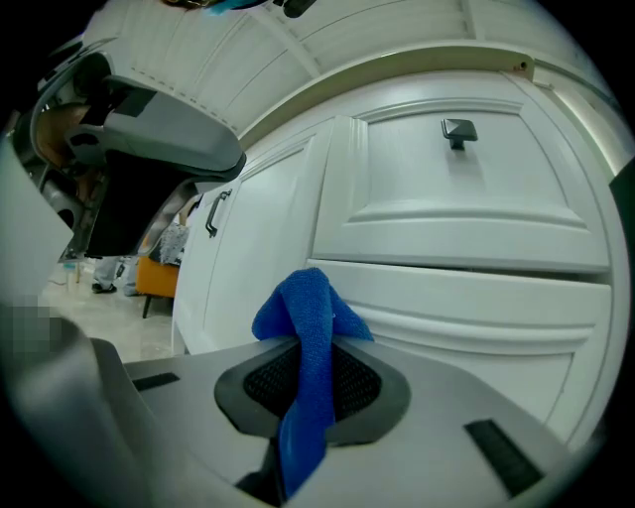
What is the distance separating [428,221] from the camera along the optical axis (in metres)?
0.09

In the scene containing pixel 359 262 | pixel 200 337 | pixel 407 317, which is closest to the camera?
pixel 407 317

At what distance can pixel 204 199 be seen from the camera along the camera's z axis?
20.28 inches

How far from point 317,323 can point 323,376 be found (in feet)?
0.12

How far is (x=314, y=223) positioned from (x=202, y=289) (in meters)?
0.32

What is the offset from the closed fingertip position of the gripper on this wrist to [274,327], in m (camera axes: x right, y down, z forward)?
(-0.027, 0.000, 0.000)

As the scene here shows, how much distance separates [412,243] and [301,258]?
9.8 cm

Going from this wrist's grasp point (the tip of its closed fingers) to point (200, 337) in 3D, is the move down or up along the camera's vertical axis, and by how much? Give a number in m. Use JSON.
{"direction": "down", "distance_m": 0.121}

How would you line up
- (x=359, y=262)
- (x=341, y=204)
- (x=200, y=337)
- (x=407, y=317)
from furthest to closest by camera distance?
(x=200, y=337) > (x=341, y=204) > (x=359, y=262) > (x=407, y=317)

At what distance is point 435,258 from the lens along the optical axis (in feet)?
0.28

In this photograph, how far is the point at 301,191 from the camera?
0.573ft

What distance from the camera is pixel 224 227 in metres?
0.29

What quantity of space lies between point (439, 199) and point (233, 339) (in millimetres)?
290

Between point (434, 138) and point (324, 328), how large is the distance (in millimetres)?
197

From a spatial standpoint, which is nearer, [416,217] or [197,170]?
[197,170]

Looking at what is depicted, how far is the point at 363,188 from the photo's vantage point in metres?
0.13

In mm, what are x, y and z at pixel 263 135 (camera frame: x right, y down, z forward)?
(-145, -328, 318)

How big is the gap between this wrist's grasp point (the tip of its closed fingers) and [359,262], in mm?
64

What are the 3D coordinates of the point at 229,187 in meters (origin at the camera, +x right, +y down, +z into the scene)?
(-0.241, -0.195, 0.349)

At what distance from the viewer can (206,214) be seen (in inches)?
16.88

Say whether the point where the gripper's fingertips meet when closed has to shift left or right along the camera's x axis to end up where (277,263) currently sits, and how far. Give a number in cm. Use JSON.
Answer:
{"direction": "left", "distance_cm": 4.0}

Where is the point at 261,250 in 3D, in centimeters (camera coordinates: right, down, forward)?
(-7.6, -1.1, 19.4)

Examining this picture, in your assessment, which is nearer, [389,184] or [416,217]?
[416,217]

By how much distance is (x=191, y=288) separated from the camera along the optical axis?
347 mm

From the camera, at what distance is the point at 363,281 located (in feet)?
0.35

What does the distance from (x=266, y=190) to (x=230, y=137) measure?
0.595 feet
